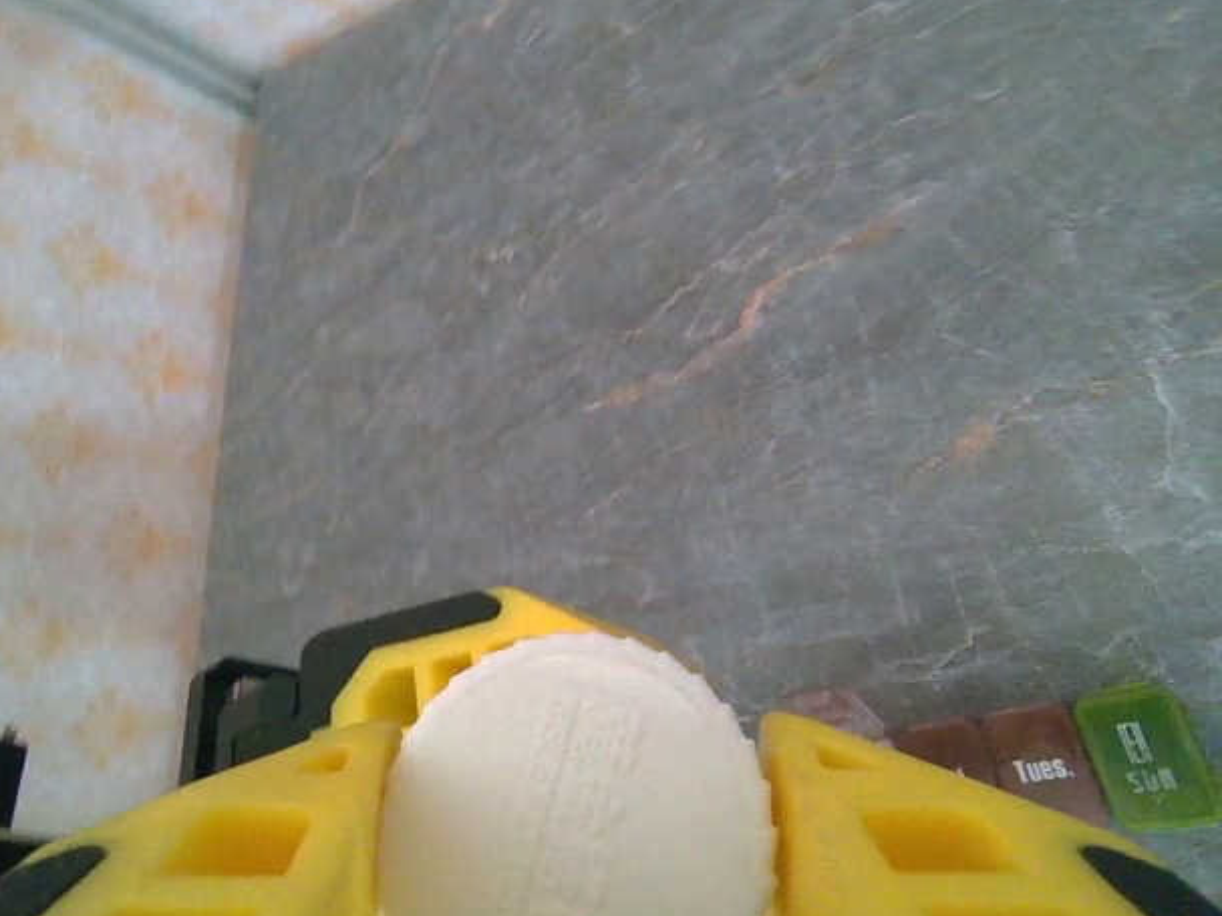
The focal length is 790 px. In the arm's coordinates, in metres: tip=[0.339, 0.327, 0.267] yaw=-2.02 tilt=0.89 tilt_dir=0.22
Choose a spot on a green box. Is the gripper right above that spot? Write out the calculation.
Green box: at (1148, 759)
Spot straight below the gripper: (589, 762)
Error right in the image ≈ 0.043 m
Error up in the image ≈ -0.025 m
Image right, in the arm's axes = (cos(yaw), sin(yaw)) = (cos(-2.02), sin(-2.02)) = (-0.434, -0.901)
Image up, in the arm's axes = (-sin(yaw), cos(yaw)) = (0.901, -0.434)
Move = error right × image right + error up × image up = 0.043 × (-0.434, -0.901) + (-0.025) × (0.901, -0.434) = (-0.041, -0.028) m
New position = tip + move = (0.339, 0.327) + (-0.041, -0.028) = (0.298, 0.299) m
Distance to move = √((-0.041)² + (-0.028)²) = 0.050 m
Lined up (within 0.02 m)? 0.050 ≥ 0.02, so no
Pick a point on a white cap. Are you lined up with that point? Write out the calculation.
White cap: at (574, 810)
Spot straight below the gripper: (589, 762)
Error right in the image ≈ 0.009 m
Error up in the image ≈ -0.001 m
Image right, in the arm's axes = (cos(yaw), sin(yaw)) = (cos(-2.02), sin(-2.02)) = (-0.434, -0.901)
Image up, in the arm's axes = (-sin(yaw), cos(yaw)) = (0.901, -0.434)
Move = error right × image right + error up × image up = 0.009 × (-0.434, -0.901) + (-0.001) × (0.901, -0.434) = (-0.005, -0.008) m
New position = tip + move = (0.339, 0.327) + (-0.005, -0.008) = (0.334, 0.319) m
Distance to move = √((-0.005)² + (-0.008)²) = 0.009 m
Lined up (within 0.02 m)? 0.009 < 0.02, so yes
